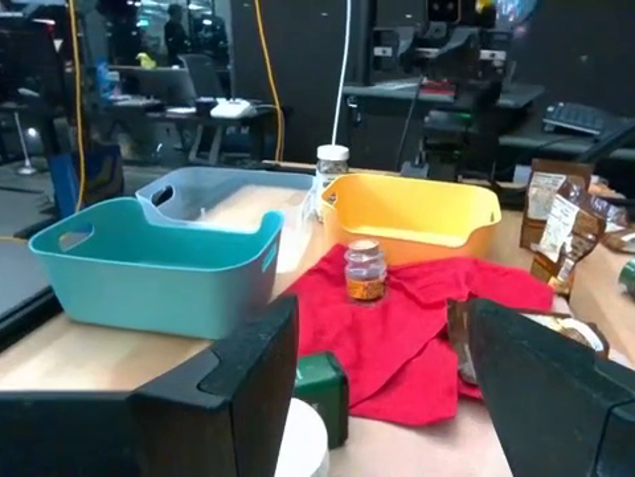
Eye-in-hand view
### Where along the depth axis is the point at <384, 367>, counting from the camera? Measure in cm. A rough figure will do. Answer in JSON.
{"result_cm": 34}

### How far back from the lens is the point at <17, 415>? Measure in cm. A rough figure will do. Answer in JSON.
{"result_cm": 4}

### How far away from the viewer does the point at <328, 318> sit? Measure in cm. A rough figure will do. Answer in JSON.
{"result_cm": 38}

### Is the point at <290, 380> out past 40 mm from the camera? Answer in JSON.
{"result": true}

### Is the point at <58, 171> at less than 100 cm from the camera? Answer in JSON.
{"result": false}

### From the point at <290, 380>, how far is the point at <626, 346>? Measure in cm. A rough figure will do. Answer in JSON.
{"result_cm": 40}

